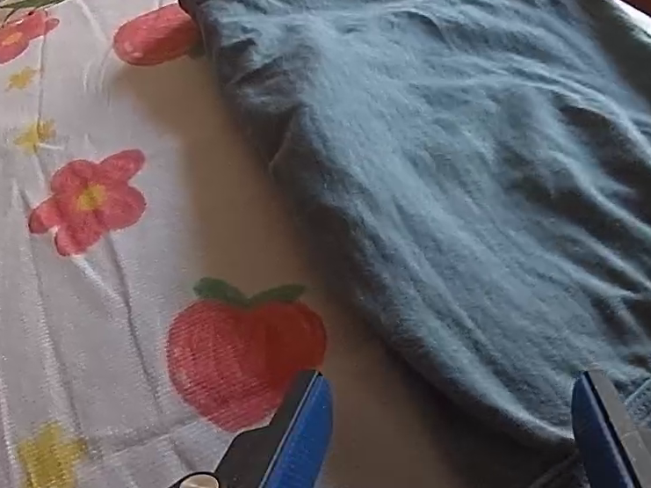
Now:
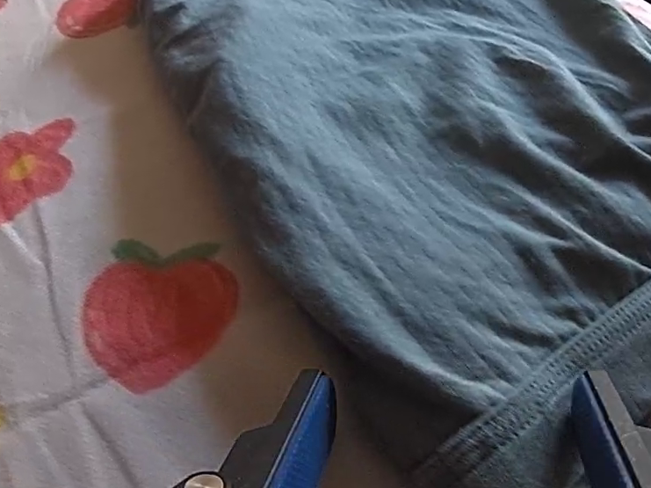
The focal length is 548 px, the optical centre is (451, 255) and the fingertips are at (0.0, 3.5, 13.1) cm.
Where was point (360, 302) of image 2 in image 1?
[455, 351]
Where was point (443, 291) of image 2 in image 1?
[529, 341]
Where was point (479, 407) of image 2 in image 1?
[566, 450]
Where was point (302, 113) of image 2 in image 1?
[385, 161]
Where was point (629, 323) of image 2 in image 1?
out of view
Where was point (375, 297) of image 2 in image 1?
[468, 346]
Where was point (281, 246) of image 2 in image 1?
[377, 296]
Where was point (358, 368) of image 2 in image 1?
[454, 415]
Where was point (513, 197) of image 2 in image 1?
[586, 249]
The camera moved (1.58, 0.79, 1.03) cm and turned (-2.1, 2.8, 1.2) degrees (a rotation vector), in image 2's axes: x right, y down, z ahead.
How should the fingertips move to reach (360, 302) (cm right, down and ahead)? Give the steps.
Match in image 1: (455, 351)
Lens distortion: small
Corrected for the turn = (455, 351) rotated by (2.1, -2.8, -1.2) degrees = (430, 331)
Parallax in x = 430 − 360 = 70 px
Pixels from centre = 430 − 451 = -21 px
Depth = (focal length × move right − pixels from centre × move ahead) / parallax = (548 × 1.58 − (-21) × 1.03) / 70 = (865.84 − (-21.63)) / 70 = 887.47 / 70 = 12.7 cm
Right of the camera = (x − centre x) × depth / focal length = (360 − 451) × 12.7 / 548 = -2.1 cm
Down from the camera = (y − centre y) × depth / focal length = (302 − 255) × 12.7 / 548 = 1.1 cm
Offset = (right, down, depth) − fingertips = (-2.1, 1.1, 12.7) − (0.0, 3.5, 13.1) = (-2.1, -2.4, -0.4) cm
Would closing now pinch that exact spot? no
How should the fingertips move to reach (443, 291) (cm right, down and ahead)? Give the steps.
Match in image 1: (529, 341)
Lens distortion: small
Corrected for the turn = (529, 341) rotated by (2.1, -2.8, -1.2) degrees = (503, 319)
Parallax in x = 503 − 443 = 60 px
Pixels from centre = 503 − 451 = 52 px
Depth = (focal length × move right − pixels from centre × move ahead) / parallax = (548 × 1.58 − 52 × 1.03) / 60 = (865.84 − 53.56) / 60 = 812.28 / 60 = 13.5 cm
Right of the camera = (x − centre x) × depth / focal length = (443 − 451) × 13.5 / 548 = -0.2 cm
Down from the camera = (y − centre y) × depth / focal length = (291 − 255) × 13.5 / 548 = 0.9 cm
Offset = (right, down, depth) − fingertips = (-0.2, 0.9, 13.5) − (0.0, 3.5, 13.1) = (-0.2, -2.6, 0.4) cm
Would closing now pinch that exact spot? no
